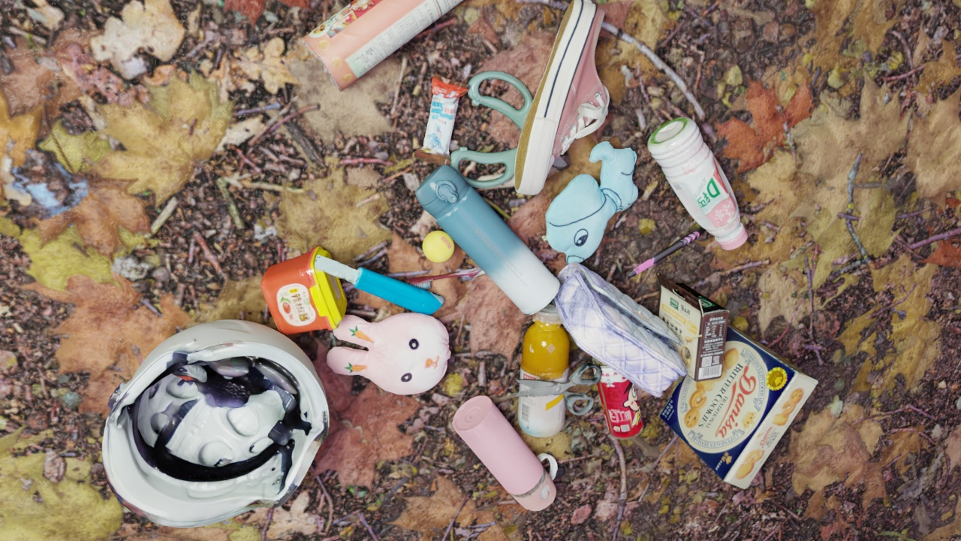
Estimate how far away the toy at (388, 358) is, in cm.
89.8
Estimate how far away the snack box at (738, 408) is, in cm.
99.9
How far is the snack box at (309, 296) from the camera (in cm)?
82.8
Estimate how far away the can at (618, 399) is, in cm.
102.0
